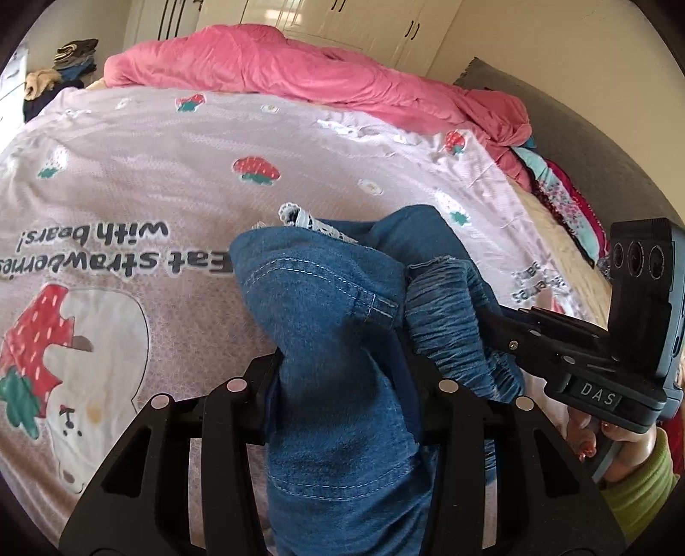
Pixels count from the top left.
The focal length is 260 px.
[request] Which is the more faraway one, the point at (498, 267) or the point at (474, 125)?
[reply] the point at (474, 125)
[request] Can you tell how far the point at (550, 406) is from the camera?
[reply] 0.190 metres
[request] Report the depth value at the point at (442, 149).
[reply] 0.534 metres
[request] checking depth order, the point at (378, 296) or the point at (196, 232) nearer the camera?
[reply] the point at (378, 296)
[request] How far is the point at (546, 269) from me, looking through this camera?
[reply] 0.406 metres
[request] Find the real distance, not the image one, between the point at (546, 269) and the point at (474, 125).
[reply] 0.741 metres
